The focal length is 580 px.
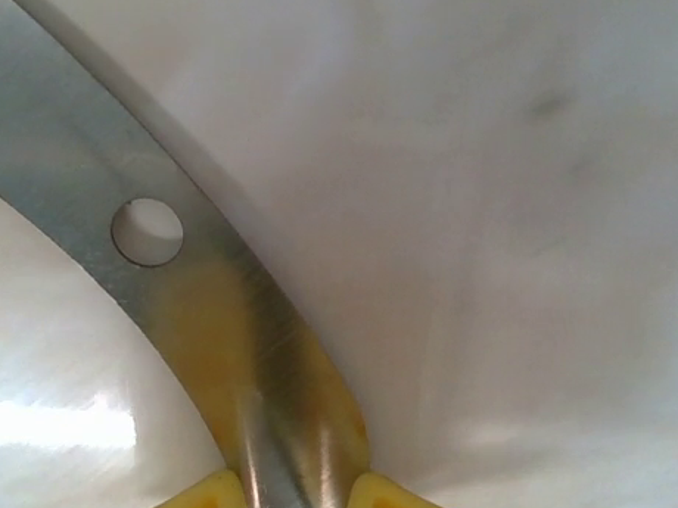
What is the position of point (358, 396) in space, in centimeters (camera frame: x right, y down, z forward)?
(0.3, 2.2, 8.9)

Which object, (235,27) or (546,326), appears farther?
(546,326)

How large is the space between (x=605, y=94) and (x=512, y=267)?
25 millimetres

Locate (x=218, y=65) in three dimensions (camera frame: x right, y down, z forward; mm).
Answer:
(-15, -23, 70)

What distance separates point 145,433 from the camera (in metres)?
0.086

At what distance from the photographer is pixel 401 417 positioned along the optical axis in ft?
0.301

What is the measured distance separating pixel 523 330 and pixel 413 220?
25mm

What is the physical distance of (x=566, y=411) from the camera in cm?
9.6

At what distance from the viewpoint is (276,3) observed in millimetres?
69

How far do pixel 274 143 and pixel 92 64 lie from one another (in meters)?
0.024

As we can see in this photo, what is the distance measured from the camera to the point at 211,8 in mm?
68

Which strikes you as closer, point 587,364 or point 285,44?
point 285,44

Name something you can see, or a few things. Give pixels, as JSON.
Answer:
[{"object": "keyring", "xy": [214, 290]}]

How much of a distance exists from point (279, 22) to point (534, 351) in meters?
0.060

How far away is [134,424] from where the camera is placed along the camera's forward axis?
0.086 metres

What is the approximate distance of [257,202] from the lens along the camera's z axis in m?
0.077

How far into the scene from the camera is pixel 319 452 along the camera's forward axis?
0.286 feet
